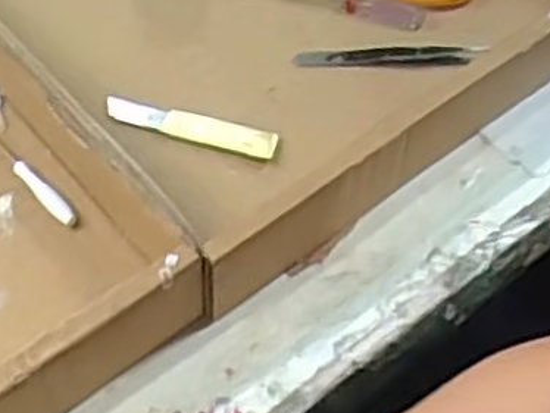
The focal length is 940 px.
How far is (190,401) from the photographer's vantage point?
448 mm

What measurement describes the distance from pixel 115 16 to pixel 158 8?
3.1cm

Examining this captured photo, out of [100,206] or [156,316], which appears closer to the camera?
[156,316]

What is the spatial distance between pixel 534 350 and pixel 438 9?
0.834 ft

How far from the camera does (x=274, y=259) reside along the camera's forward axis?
473 mm

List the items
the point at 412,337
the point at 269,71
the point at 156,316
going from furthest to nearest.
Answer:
the point at 269,71, the point at 412,337, the point at 156,316

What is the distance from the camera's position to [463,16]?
0.596m

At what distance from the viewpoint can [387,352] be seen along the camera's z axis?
0.472 metres

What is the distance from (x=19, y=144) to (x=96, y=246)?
0.272 feet

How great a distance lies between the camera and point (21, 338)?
461 mm

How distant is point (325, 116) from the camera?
539 millimetres

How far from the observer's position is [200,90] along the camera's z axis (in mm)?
555

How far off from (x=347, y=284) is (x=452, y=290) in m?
0.053

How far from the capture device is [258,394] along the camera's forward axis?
1.482ft

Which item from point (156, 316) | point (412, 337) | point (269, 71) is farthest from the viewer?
point (269, 71)

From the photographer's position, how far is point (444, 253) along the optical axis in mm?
503

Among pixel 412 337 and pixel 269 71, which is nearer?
pixel 412 337

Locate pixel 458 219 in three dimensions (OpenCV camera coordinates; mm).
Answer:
(98, 6, 514)

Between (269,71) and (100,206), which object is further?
(269,71)

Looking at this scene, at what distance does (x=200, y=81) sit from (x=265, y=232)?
0.488 feet

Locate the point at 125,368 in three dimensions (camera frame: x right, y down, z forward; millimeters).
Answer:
(-71, 76, 450)

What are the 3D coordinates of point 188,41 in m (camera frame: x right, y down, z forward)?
(-0.054, -0.104, 0.583)

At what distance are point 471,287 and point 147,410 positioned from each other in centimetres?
17.8
